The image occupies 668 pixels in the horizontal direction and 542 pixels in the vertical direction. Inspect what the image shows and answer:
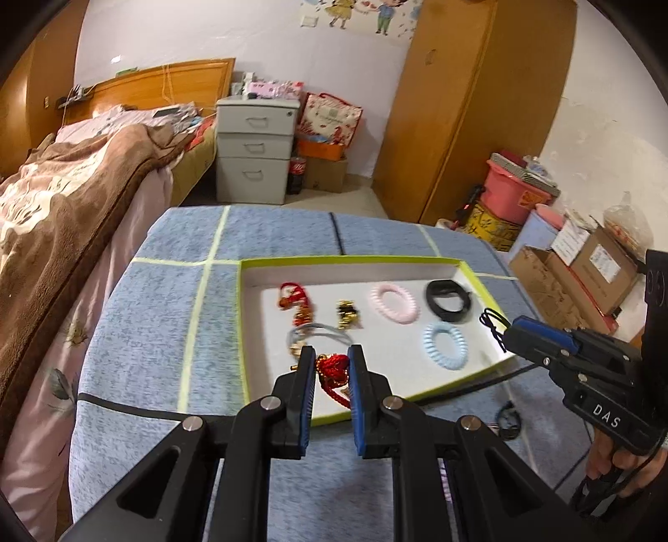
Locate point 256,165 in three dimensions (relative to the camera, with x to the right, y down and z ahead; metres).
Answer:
(-0.379, -0.622, 1.172)

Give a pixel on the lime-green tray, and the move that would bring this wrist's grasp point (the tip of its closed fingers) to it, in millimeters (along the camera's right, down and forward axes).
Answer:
[350,262], offset (22, -61, 139)

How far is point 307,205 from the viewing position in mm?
1422

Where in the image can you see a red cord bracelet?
[331,370]

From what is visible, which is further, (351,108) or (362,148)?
(362,148)

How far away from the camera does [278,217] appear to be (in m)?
0.35

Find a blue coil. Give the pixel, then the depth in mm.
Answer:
[444,347], 242 mm

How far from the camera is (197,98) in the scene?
3.513ft

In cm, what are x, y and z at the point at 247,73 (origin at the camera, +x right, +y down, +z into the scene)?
(-50.3, -129.9, 109.3)

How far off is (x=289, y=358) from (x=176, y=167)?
2.957ft

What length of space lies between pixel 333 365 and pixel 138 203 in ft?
2.08

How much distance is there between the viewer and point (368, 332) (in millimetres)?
239

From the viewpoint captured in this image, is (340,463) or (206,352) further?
(206,352)

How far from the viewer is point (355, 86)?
1.27 meters

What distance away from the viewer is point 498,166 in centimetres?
82.0

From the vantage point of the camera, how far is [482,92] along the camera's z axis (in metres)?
0.66

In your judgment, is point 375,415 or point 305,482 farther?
point 305,482

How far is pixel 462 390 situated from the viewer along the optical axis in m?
0.21

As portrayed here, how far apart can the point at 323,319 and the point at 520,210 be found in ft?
3.60

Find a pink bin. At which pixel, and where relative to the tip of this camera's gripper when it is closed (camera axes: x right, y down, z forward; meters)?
(518,195), offset (0.784, -0.417, 0.678)

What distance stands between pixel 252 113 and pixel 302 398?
1265 millimetres
